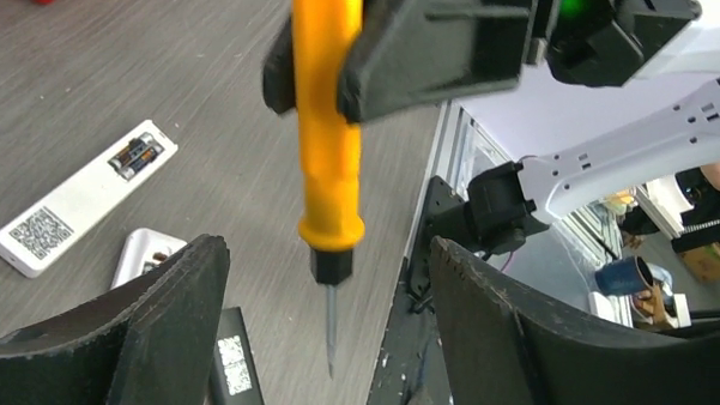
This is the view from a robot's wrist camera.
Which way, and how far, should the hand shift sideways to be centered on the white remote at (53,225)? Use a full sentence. Compared with the fingertips, the white remote at (53,225) sits off to the side by 18.4 centimeters left.
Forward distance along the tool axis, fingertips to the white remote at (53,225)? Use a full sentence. Along the tool axis, the white remote at (53,225) sits beyond the tool tip by 9.7 centimeters.
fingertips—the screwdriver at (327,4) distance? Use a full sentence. The straight-line distance between the gripper tips and the screwdriver is 7.5 centimeters.
